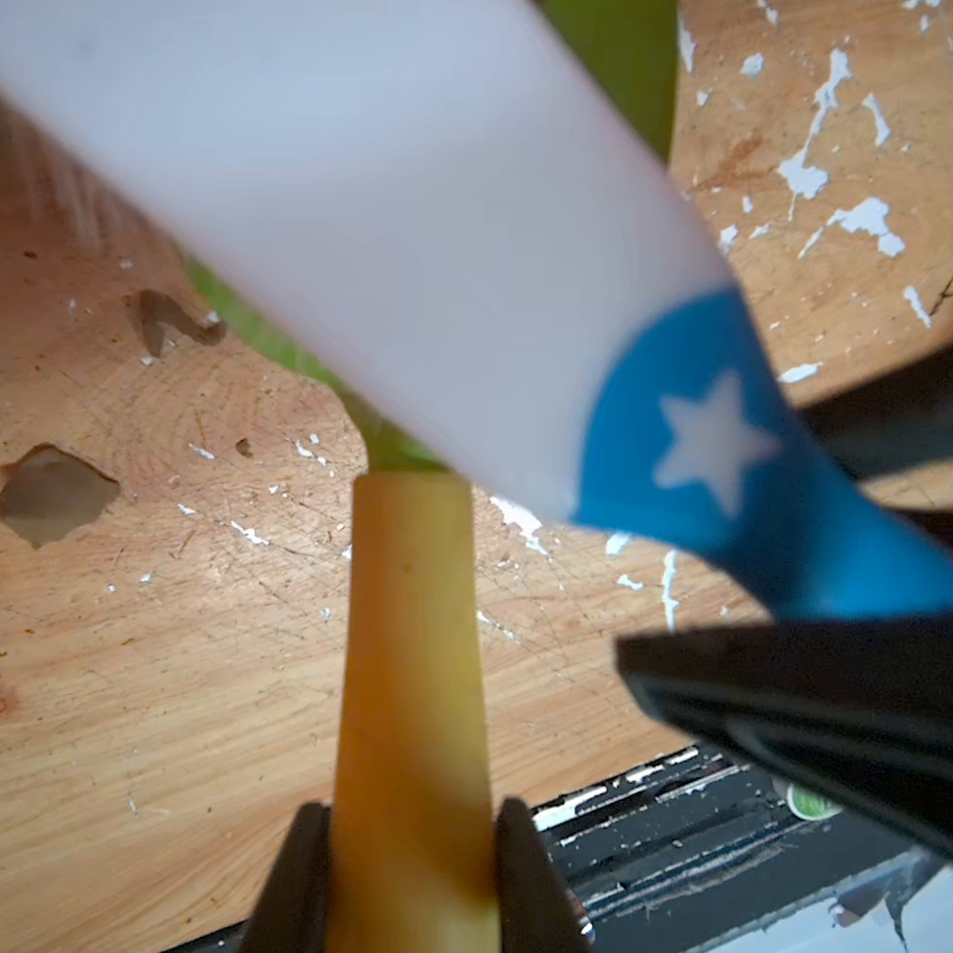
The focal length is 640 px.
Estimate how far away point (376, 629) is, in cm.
8.5
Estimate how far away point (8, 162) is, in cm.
14.5
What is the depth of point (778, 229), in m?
0.194
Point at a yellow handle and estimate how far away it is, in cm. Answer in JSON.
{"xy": [414, 894], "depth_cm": 7.1}
